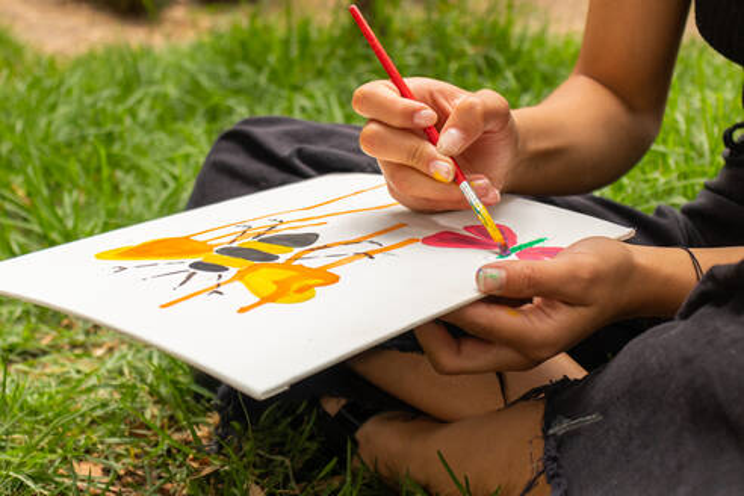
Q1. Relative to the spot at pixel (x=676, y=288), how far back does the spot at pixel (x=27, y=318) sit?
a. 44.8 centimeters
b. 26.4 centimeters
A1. b. 26.4 centimeters

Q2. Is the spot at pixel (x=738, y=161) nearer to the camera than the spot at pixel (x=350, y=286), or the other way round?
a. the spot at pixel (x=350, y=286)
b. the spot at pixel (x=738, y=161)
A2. a. the spot at pixel (x=350, y=286)

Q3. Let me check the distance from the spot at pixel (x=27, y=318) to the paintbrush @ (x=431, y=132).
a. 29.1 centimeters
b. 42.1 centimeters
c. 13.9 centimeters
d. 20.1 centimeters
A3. b. 42.1 centimeters

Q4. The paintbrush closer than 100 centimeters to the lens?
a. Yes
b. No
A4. a. Yes

